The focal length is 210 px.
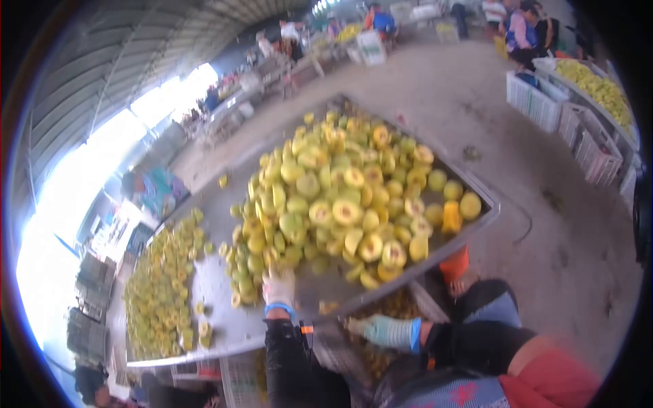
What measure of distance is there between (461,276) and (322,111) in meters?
1.138

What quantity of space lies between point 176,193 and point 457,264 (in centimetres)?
189.7

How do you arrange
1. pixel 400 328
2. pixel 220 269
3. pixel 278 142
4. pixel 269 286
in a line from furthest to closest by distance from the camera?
pixel 278 142 > pixel 220 269 > pixel 269 286 > pixel 400 328

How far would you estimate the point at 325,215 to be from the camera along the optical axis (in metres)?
0.521

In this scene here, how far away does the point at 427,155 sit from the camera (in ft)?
1.843

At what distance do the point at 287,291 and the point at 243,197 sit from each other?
2.293 feet

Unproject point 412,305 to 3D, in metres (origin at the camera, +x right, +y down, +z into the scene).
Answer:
(0.338, 0.376, 0.774)

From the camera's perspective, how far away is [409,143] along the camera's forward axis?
0.613 meters

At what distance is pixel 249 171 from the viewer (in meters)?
1.134

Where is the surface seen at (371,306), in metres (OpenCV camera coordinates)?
(0.171, 0.388, 0.826)

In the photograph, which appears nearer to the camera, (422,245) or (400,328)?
(400,328)

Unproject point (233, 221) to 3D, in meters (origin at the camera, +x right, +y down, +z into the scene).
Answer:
(-0.464, 0.026, 0.914)

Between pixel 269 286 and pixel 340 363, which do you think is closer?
pixel 269 286

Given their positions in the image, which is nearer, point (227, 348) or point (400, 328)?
point (400, 328)

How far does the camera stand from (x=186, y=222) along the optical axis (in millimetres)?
1122

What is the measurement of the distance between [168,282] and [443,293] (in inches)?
53.29

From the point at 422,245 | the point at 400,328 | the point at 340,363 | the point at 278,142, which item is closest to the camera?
the point at 400,328

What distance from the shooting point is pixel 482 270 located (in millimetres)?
737

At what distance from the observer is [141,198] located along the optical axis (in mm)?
1411

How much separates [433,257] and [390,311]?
0.483 m

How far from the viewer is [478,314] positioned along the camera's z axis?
28.4 cm

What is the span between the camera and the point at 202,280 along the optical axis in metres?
0.804

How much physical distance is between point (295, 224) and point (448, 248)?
0.379m
